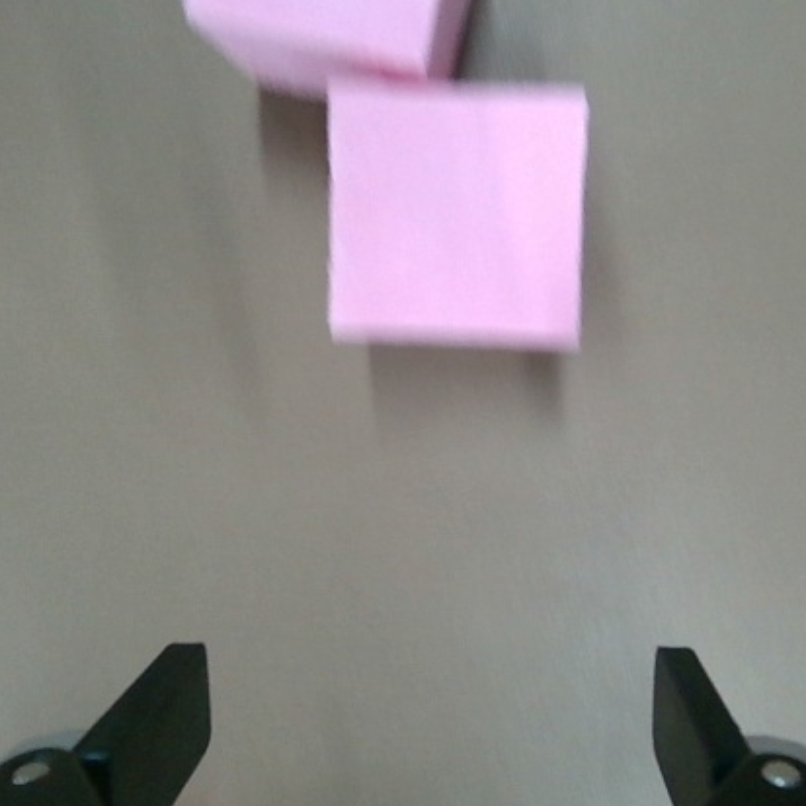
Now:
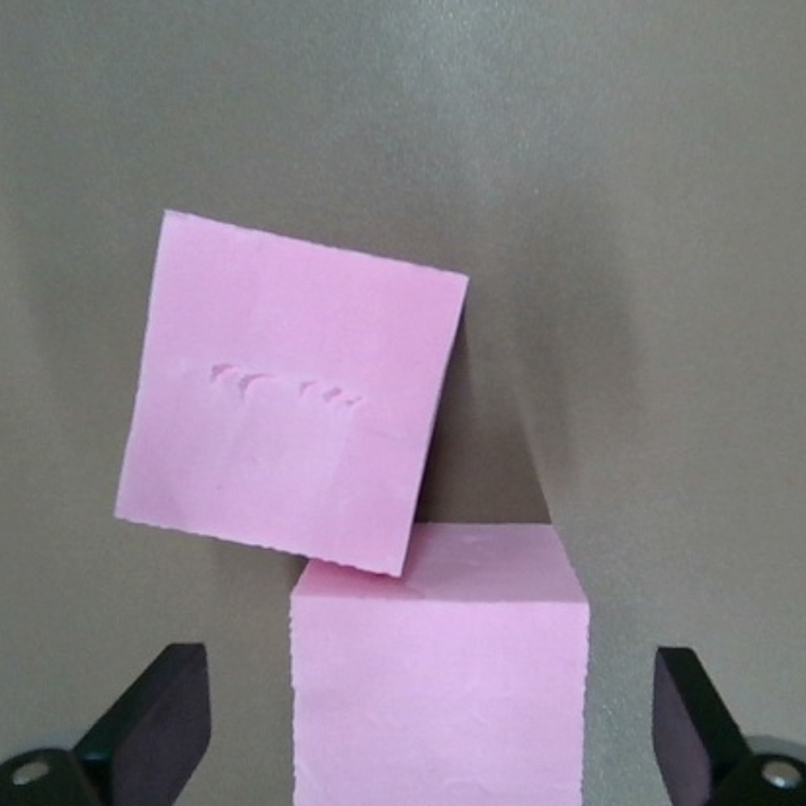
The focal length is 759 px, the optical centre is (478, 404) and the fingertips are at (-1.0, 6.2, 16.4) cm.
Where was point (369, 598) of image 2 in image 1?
[398, 98]
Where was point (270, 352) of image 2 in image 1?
out of view
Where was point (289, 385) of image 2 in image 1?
out of view
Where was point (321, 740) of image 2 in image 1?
[354, 224]
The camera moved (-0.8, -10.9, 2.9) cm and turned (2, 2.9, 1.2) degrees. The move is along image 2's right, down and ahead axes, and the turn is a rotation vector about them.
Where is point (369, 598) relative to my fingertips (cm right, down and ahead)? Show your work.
Match in image 1: (398, 98)
Lens distortion: small
With the camera's turn undone = (398, 98) rotated by (-2, -2.9, -1.2) degrees = (354, 129)
Shift in y = 129 − 598 = -469 px
Pixels from centre = 129 − 404 = -275 px
Depth = (focal length × move down − pixels from centre × move ahead) ÷ shift = (759 × (-10.9) − (-275) × 2.9) ÷ (-469) = (-8273.1 − (-797.5)) ÷ (-469) = -7475.6 ÷ (-469) = 15.9 cm
Right of the camera = (x − centre x) × depth ÷ focal length = (369 − 478) × 15.9 ÷ 759 = -2.3 cm
Down from the camera = (y − centre y) × depth ÷ focal length = (598 − 404) × 15.9 ÷ 759 = 4.1 cm
From the fingertips = (right, down, depth) − fingertips = (-2.3, 4.1, 15.9) − (-1.0, 6.2, 16.4) = (-1.3, -2.1, -0.5) cm
Between the fingers? no
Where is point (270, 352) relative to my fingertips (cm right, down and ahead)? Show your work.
Match in image 1: out of view, so can't triangulate
Depth by eye ≈ 14.9 cm
Right of the camera = (x − centre x) × depth ÷ focal length = (270 − 478) × 14.9 ÷ 759 = -4.1 cm
Down from the camera = (y − centre y) × depth ÷ focal length = (352 − 404) × 14.9 ÷ 759 = -1.0 cm
From the fingertips = (right, down, depth) − fingertips = (-4.1, -1.0, 14.9) − (-1.0, 6.2, 16.4) = (-3.1, -7.2, -1.5) cm
Between the fingers? no
